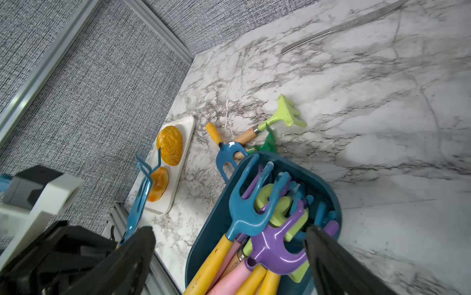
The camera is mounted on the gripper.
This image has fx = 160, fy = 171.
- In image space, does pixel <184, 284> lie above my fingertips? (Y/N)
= N
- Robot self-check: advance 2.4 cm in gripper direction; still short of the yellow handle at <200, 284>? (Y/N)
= Y
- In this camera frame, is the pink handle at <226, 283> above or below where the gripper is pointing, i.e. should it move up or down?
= down
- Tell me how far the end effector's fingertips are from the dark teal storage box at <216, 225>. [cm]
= 21.0
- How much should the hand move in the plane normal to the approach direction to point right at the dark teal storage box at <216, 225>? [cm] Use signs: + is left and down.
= +2.4, +16.0
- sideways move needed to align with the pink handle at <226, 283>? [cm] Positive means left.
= +0.5
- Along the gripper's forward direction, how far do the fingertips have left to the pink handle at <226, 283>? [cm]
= 5.7
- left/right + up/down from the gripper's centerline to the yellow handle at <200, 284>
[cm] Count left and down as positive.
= +4.0, +17.2
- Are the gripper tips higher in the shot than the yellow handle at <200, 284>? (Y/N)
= Y
